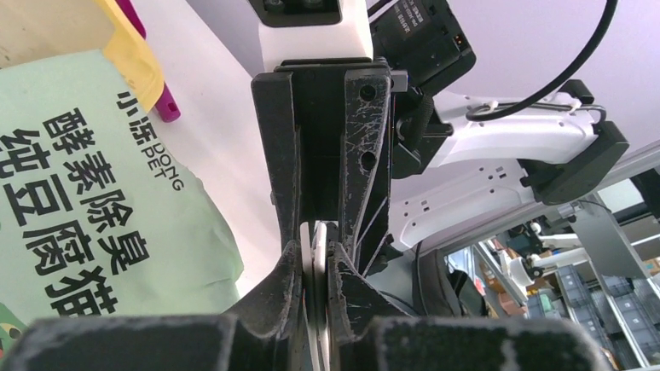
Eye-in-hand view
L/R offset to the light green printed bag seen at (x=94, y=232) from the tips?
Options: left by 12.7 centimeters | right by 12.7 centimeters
left by 12.7 centimeters
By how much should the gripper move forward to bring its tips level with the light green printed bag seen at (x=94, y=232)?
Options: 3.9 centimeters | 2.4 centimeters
3.9 centimeters
